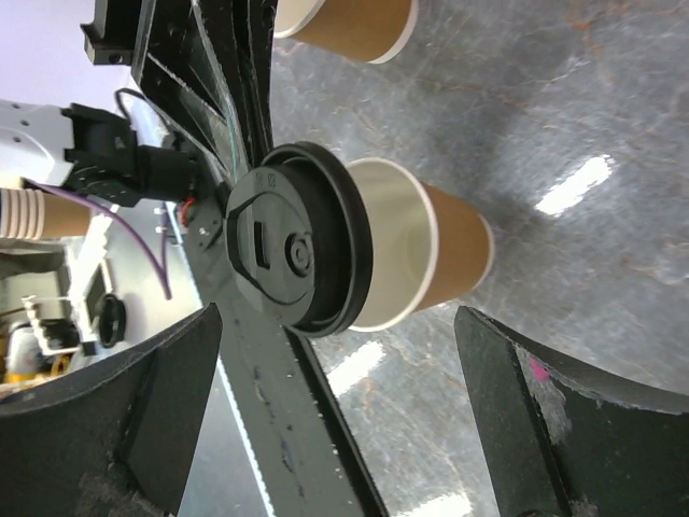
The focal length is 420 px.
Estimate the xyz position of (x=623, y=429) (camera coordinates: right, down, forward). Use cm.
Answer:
(4.2, 2.5, 6.2)

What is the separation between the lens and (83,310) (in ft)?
2.72

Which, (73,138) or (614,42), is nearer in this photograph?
(614,42)

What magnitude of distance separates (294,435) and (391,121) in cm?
28.8

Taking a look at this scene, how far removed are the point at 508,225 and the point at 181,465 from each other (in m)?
0.22

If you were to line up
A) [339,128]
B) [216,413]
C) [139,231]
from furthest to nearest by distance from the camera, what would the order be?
[139,231] → [216,413] → [339,128]

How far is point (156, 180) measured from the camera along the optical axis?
471mm

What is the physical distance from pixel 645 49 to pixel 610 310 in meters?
0.13

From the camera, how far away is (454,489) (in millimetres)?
276

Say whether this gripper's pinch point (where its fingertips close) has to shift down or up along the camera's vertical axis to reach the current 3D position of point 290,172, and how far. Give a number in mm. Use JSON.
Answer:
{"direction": "up", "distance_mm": 56}

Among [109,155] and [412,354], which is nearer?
[412,354]

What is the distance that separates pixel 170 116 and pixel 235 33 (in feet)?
0.19

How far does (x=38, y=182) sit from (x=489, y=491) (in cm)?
46.0

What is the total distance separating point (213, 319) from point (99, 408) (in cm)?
6.8

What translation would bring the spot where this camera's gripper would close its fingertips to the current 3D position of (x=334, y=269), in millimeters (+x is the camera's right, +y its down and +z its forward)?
(-1, -17, 16)

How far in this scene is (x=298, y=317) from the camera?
177 mm

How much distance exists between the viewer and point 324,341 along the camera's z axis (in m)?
0.36

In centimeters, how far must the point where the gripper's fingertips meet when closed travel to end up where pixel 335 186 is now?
5.0

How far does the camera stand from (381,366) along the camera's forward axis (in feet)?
1.05

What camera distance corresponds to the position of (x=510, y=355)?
10.2 cm

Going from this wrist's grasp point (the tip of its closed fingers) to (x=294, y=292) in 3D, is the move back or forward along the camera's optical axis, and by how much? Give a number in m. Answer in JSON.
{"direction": "forward", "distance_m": 0.029}

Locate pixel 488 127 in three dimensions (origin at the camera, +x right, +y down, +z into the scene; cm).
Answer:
(9.2, -8.3, 26.6)

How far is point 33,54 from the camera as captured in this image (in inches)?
24.30

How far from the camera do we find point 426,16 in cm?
29.8

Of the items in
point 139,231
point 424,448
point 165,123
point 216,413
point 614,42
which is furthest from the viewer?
point 139,231

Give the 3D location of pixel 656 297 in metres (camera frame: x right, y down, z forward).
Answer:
(0.153, 0.019, 0.204)
